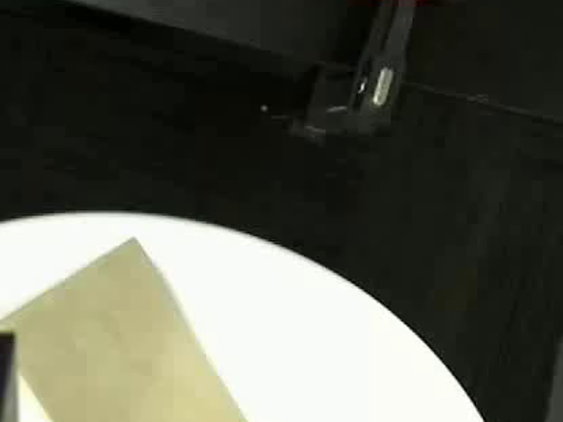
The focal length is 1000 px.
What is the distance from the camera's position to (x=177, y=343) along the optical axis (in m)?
0.632

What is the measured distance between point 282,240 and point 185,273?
80.3 cm

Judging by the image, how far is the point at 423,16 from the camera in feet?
1.824

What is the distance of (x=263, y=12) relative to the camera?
534 mm

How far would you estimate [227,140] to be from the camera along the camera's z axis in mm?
1396

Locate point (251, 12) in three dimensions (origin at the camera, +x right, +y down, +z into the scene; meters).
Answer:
(-0.017, -0.104, 0.533)

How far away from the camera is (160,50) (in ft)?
4.477

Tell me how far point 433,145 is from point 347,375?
0.855m

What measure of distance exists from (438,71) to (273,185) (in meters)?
0.866

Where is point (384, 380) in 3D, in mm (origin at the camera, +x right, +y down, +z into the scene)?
(65, 112, 673)

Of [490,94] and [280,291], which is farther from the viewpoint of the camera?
[280,291]

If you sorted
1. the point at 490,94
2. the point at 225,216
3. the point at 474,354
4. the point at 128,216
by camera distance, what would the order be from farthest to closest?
the point at 474,354 > the point at 225,216 > the point at 128,216 > the point at 490,94

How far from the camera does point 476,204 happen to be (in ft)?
4.936

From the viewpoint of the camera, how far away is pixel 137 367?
0.625 meters

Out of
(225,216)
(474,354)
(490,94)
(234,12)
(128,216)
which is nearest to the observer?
(234,12)

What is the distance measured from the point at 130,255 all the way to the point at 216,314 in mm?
67

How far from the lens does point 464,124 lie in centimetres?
149.1

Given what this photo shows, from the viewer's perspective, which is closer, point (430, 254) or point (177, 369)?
point (177, 369)

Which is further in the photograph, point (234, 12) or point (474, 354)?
point (474, 354)

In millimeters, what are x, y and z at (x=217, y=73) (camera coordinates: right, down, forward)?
(-90, -188, 1386)

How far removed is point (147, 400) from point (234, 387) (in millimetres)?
57

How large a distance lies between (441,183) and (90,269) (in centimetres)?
94.1

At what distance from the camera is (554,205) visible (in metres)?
1.536
